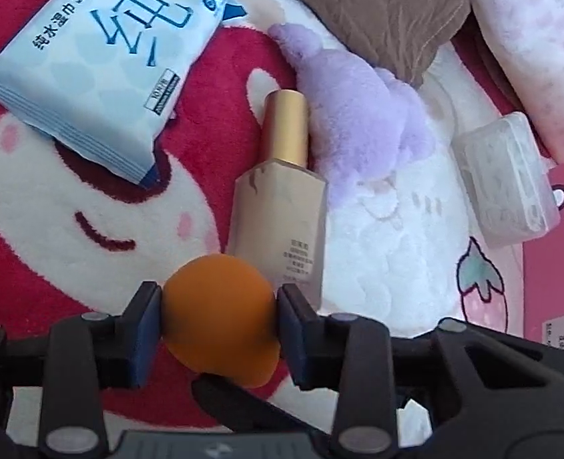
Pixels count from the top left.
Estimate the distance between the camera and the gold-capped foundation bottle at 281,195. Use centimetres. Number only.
21.9
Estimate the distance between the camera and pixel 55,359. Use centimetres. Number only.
8.0
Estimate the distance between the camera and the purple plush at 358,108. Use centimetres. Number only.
25.3
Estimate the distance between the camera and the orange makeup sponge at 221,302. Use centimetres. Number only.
13.8
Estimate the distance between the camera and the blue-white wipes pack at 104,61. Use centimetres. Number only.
18.4
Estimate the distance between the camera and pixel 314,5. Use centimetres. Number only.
29.1
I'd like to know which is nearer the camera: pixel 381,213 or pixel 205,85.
pixel 205,85
